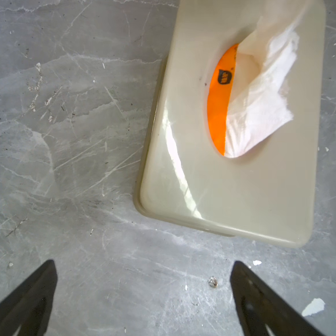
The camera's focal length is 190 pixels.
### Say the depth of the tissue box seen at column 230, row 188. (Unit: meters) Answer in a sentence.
From the viewpoint of this photo, the tissue box seen at column 230, row 188 is 0.142 metres away.

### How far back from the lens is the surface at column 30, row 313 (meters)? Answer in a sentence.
From the viewpoint of this photo, the surface at column 30, row 313 is 0.072 metres away.

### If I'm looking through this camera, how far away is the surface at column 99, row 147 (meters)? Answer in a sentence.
Seen from the camera, the surface at column 99, row 147 lies at a depth of 0.217 metres.

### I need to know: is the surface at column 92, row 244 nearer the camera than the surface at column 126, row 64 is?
yes

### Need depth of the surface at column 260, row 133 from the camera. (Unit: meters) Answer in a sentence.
From the lens, the surface at column 260, row 133 is about 0.149 metres away.

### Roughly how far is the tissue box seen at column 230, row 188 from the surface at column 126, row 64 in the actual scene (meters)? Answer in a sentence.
The actual distance between the tissue box seen at column 230, row 188 and the surface at column 126, row 64 is close to 0.191 metres.

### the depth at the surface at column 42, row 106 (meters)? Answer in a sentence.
The depth at the surface at column 42, row 106 is 0.214 metres.

